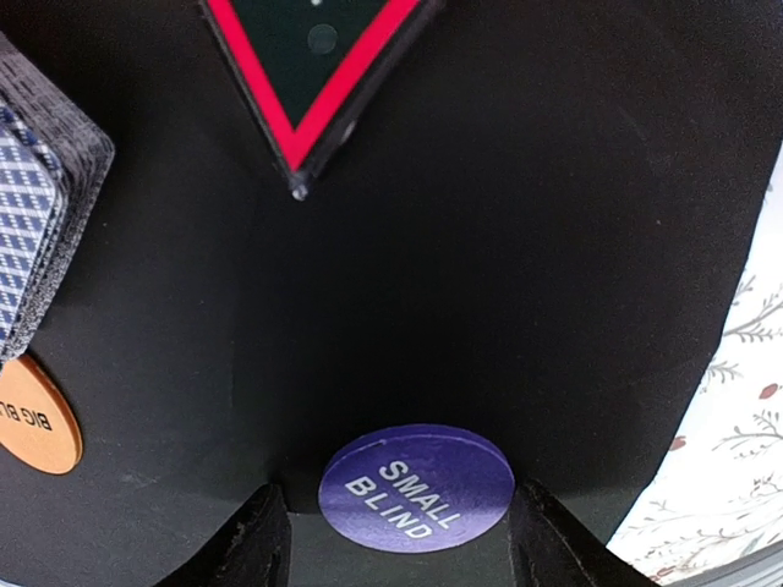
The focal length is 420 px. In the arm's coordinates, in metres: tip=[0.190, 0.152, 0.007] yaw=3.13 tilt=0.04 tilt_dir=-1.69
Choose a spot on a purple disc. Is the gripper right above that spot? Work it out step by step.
Purple disc: at (420, 488)
Going straight down, the gripper lands at: (399, 504)
Gap right in the picture ≈ 0.005 m
Gap up in the picture ≈ 0.010 m
Picture right, in the arm's axes = (cos(yaw), sin(yaw)) = (cos(3.13), sin(3.13)) = (-1.000, 0.012)
Picture up, in the arm's axes = (-sin(yaw), cos(yaw)) = (-0.012, -1.000)
Move = gap right * picture right + gap up * picture up = 0.005 * (-1.000, 0.012) + 0.010 * (-0.012, -1.000) = (-0.005, -0.010) m
Goal = tip + move = (0.190, 0.152) + (-0.005, -0.010) = (0.185, 0.142) m
Length of the move = sqrt((-0.005)^2 + (-0.010)^2) = 0.011 m
Lined up (within 0.02 m)? 0.011 < 0.02, so yes
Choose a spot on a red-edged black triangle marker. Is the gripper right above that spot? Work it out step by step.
Red-edged black triangle marker: at (308, 94)
Going straight down, the gripper lands at: (399, 504)
Gap right in the picture ≈ -0.011 m
Gap up in the picture ≈ 0.089 m
Picture right, in the arm's axes = (cos(yaw), sin(yaw)) = (cos(3.13), sin(3.13)) = (-1.000, 0.012)
Picture up, in the arm's axes = (-sin(yaw), cos(yaw)) = (-0.012, -1.000)
Move = gap right * picture right + gap up * picture up = -0.011 * (-1.000, 0.012) + 0.089 * (-0.012, -1.000) = (0.010, -0.089) m
Goal = tip + move = (0.190, 0.152) + (0.010, -0.089) = (0.200, 0.063) m
Length of the move = sqrt(0.010^2 + (-0.089)^2) = 0.090 m
Lined up (within 0.02 m)? 0.090 >= 0.02, so no
